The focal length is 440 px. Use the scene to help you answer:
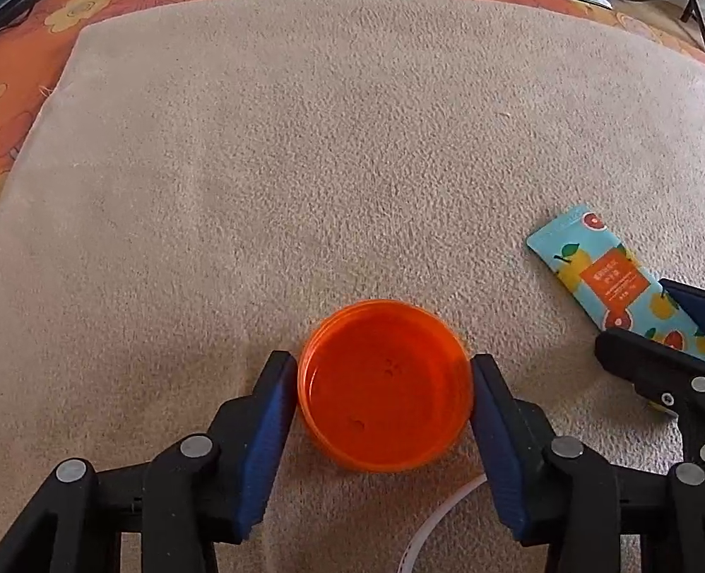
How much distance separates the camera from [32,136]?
0.178 m

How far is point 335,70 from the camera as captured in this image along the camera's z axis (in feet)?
0.668

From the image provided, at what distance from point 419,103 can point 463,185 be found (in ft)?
0.172

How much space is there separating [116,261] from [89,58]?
160 mm

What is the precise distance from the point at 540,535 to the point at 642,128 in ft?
0.814

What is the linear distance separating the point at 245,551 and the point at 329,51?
0.750 feet

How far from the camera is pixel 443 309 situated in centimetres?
14.8

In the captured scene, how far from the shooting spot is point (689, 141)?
0.693 ft

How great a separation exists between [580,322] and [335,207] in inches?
4.08

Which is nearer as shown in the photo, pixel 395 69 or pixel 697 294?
pixel 697 294

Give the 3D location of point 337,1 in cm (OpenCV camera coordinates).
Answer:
(-1.2, -17.8, 23.2)

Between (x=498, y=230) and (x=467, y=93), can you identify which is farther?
(x=467, y=93)

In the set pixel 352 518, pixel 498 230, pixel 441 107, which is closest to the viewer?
pixel 352 518

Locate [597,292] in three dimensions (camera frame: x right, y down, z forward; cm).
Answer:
(9.3, 0.4, 14.7)

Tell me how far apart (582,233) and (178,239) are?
0.523 feet

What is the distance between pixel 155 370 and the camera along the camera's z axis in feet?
0.432

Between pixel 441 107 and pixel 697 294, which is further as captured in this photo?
pixel 441 107

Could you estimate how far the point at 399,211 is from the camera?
0.166 meters

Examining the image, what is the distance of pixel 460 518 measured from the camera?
116 mm

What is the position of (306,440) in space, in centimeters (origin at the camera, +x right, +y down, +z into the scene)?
(-1.4, 4.6, 12.5)

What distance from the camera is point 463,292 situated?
0.497 feet

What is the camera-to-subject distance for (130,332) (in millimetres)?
137

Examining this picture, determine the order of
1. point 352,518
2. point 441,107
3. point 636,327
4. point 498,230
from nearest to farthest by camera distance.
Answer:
point 352,518 < point 636,327 < point 498,230 < point 441,107
